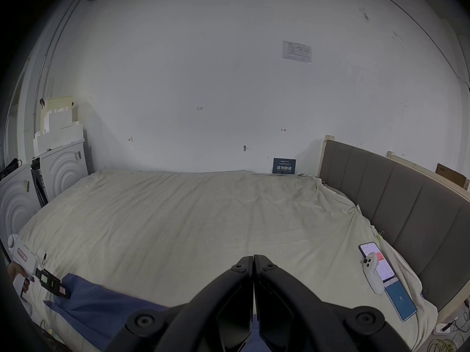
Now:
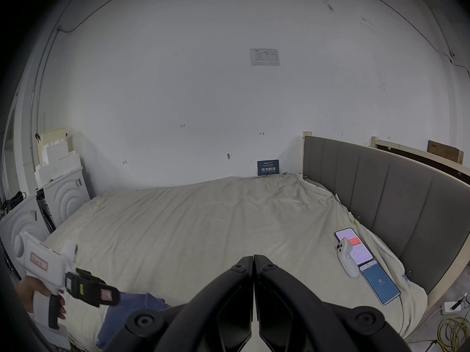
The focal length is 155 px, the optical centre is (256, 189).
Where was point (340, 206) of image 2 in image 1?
[363, 219]
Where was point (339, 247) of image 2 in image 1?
[367, 261]
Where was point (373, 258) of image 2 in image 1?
[394, 275]
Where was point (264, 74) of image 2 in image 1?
[294, 70]
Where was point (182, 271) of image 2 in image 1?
[193, 276]
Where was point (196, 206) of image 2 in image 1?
[208, 199]
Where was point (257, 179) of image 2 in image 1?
[272, 177]
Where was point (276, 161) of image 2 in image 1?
[293, 161]
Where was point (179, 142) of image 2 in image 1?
[193, 125]
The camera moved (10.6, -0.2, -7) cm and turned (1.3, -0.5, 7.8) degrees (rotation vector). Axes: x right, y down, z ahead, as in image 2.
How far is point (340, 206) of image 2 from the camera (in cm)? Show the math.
Match in image 1: (363, 219)
Lens distortion: too large to triangulate
Depth by eye ≈ 62.5 cm
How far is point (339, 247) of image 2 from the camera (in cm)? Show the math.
Match in image 1: (367, 261)
Lens distortion: too large to triangulate
Depth by eye ≈ 42.5 cm
